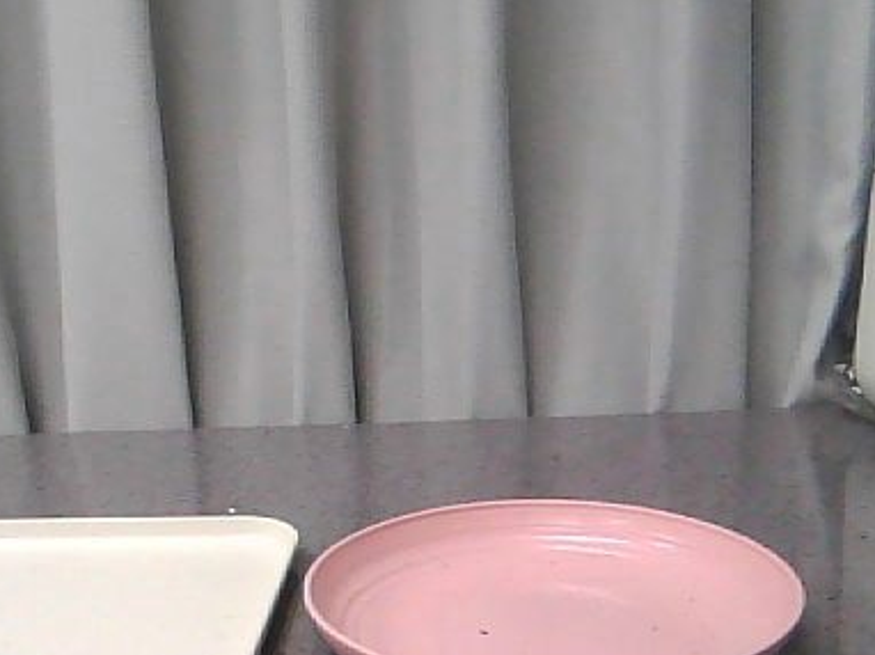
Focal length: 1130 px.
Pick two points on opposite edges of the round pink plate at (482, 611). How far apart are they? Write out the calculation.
Real size ~ 19.0 cm
Edges: (310, 611), (800, 611)
Size in the image = 800 - 310 = 490 px
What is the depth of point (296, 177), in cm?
81.0
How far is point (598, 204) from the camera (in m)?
0.822
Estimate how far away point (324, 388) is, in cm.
86.2
